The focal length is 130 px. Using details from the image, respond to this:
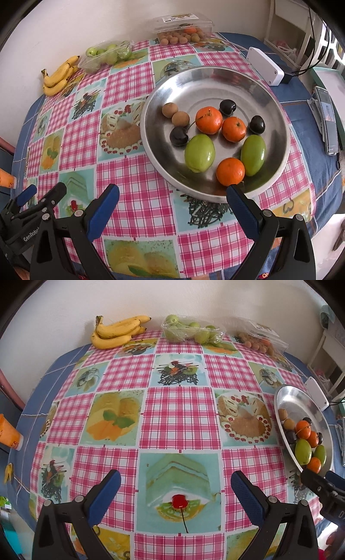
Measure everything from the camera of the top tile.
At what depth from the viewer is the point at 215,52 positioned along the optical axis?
279 mm

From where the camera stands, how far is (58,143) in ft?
0.814

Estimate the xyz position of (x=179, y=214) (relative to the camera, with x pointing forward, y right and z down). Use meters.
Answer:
(0.163, 0.010, 0.091)

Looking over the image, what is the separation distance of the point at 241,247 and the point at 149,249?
130 mm

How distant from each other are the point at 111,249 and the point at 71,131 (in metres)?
0.271

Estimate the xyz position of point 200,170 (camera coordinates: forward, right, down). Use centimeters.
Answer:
(15.5, 3.5, 2.6)

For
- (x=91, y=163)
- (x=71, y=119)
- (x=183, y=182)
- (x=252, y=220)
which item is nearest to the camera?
(x=252, y=220)

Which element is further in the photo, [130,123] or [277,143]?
[130,123]

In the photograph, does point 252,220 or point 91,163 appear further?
point 91,163

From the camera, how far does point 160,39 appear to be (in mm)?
327

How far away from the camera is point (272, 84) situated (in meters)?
0.216

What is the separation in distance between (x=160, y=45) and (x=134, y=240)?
50.6 cm

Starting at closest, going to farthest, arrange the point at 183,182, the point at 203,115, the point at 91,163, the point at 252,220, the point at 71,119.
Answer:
the point at 252,220
the point at 183,182
the point at 203,115
the point at 91,163
the point at 71,119

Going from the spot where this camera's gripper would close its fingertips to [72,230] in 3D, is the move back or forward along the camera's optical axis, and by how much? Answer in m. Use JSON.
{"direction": "back", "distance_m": 0.083}

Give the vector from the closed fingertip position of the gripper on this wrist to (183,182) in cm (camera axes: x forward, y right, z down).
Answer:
(2.3, 1.3, 0.4)

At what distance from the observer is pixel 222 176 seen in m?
0.150

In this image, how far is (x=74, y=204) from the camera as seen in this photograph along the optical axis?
185 millimetres

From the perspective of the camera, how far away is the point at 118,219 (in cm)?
16.9

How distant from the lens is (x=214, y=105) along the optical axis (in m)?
0.218

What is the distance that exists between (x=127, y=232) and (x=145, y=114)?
0.593 ft

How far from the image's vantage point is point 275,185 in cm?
15.3

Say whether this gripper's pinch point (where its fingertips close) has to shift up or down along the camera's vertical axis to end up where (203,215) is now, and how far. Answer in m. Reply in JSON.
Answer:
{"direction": "down", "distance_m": 0.055}

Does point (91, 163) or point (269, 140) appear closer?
point (269, 140)

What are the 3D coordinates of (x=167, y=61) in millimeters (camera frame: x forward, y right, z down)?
(284, -10, -218)

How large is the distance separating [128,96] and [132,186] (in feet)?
0.606

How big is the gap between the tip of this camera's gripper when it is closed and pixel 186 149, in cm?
5.5

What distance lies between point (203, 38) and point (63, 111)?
1.653 feet
